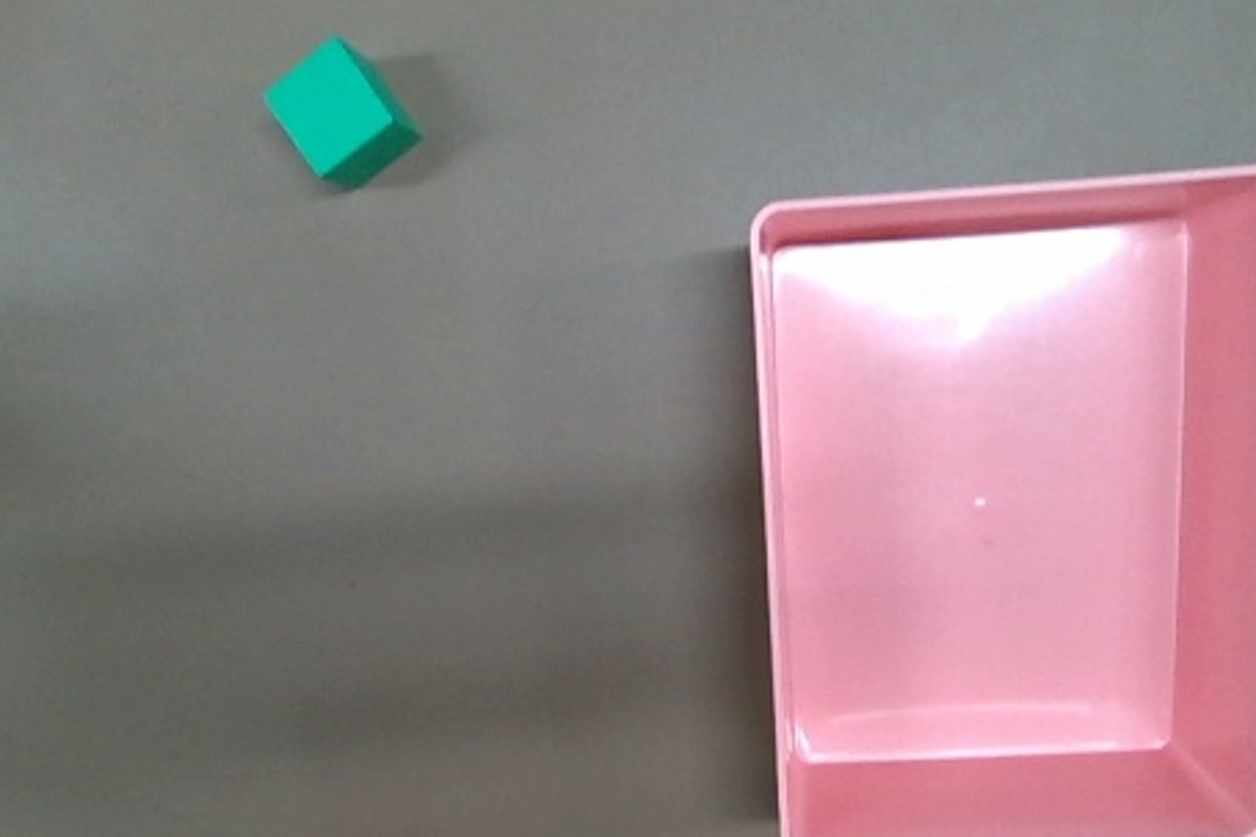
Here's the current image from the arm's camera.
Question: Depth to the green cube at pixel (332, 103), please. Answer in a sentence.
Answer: The green cube at pixel (332, 103) sits about 53.1 centimeters away.

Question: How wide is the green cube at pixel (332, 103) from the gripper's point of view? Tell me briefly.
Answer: 5.6 centimeters, roughly.

